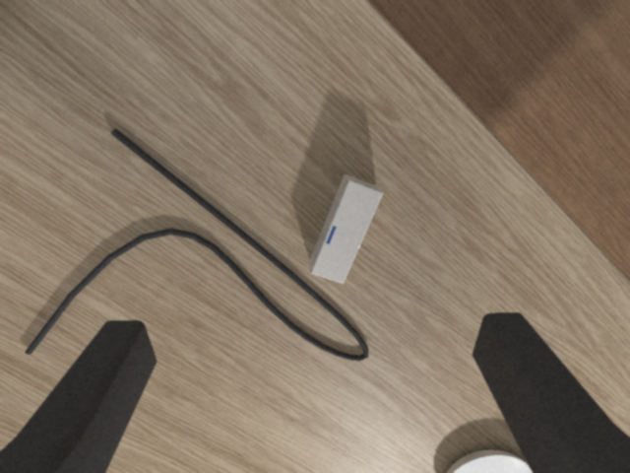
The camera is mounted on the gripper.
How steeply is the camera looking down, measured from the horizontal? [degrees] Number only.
71

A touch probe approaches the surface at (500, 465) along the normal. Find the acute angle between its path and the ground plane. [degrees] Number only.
90

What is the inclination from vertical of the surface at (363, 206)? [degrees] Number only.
90

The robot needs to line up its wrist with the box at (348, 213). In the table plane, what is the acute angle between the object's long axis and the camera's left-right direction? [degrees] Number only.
69

